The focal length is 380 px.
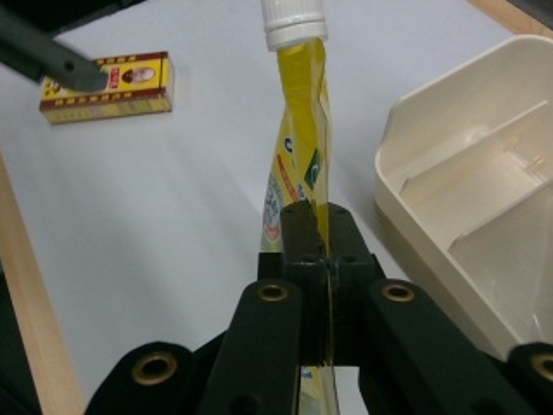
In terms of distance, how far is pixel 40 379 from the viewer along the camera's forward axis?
0.267m

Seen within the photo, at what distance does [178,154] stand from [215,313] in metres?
0.149

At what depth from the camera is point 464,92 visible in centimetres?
26.8

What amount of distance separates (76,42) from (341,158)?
0.332 metres

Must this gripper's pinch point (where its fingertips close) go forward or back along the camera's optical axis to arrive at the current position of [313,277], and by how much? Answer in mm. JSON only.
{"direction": "back", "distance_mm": 32}

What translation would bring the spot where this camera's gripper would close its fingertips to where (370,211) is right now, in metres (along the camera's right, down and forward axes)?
(0.066, -0.003, 0.189)

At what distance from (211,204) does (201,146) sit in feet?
0.206

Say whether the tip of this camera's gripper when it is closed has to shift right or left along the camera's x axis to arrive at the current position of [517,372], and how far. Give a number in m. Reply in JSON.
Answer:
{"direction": "right", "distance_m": 0.025}

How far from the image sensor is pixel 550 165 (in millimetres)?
285

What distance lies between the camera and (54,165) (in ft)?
1.136

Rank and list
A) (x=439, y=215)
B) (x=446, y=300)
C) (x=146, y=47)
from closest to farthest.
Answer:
1. (x=446, y=300)
2. (x=439, y=215)
3. (x=146, y=47)

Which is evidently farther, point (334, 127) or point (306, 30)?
point (334, 127)

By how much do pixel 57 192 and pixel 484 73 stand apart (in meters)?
0.356

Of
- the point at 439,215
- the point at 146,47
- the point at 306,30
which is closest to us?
the point at 306,30

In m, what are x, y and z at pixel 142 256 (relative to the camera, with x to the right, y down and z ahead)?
(-0.106, 0.039, 0.298)

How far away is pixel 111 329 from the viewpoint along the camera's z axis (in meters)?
0.274

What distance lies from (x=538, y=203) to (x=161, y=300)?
29.3cm

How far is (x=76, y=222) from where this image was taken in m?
0.317

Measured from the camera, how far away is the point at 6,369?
1.200 ft

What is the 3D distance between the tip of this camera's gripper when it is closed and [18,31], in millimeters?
121

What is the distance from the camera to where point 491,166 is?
0.308 meters

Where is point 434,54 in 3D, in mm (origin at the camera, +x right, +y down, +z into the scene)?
(159, -154, 375)

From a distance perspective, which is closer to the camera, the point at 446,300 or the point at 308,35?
the point at 308,35

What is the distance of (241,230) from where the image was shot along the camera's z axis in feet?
0.989

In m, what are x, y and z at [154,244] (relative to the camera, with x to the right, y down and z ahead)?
(-0.098, 0.030, 0.302)

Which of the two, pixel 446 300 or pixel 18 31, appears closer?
pixel 18 31

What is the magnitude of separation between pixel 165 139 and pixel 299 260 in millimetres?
299
